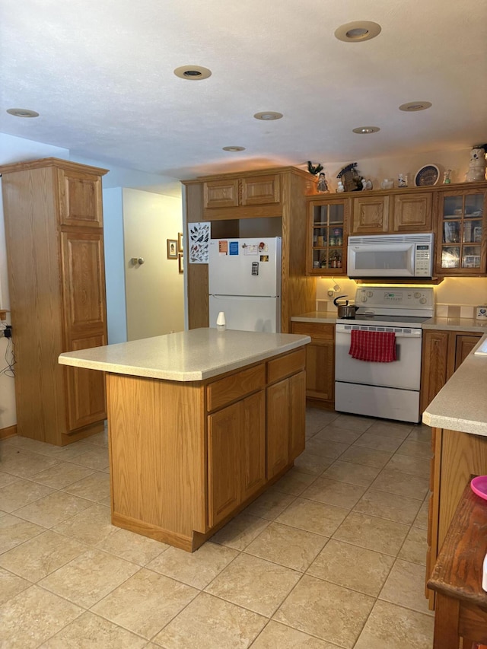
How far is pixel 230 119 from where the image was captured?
341 centimetres

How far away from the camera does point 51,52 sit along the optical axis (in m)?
2.38

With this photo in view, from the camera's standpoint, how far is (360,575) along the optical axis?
211 cm

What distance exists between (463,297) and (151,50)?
11.0ft

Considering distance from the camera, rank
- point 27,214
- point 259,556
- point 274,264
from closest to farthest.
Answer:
1. point 259,556
2. point 27,214
3. point 274,264

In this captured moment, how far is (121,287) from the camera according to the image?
6.29 m

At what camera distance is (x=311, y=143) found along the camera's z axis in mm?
4078

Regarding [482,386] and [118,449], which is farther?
[118,449]

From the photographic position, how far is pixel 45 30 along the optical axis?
2154 mm

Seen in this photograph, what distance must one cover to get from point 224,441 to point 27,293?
2224mm

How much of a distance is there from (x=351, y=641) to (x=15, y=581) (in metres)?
1.40

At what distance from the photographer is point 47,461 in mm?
3389

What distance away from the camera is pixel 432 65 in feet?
8.25

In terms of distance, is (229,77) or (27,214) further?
(27,214)

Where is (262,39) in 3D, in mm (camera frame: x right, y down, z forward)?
(86, -1318, 2236)

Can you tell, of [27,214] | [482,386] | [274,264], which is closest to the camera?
[482,386]

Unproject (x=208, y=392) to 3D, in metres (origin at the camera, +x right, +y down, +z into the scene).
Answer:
(-0.16, 0.31, 2.19)

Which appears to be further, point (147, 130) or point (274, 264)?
point (274, 264)

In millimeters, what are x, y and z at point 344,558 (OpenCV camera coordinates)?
(466, 1083, 2238)

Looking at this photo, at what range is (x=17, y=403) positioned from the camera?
3.91m

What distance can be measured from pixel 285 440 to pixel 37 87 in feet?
8.32

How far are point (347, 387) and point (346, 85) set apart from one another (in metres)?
2.51

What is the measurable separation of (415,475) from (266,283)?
2156 mm
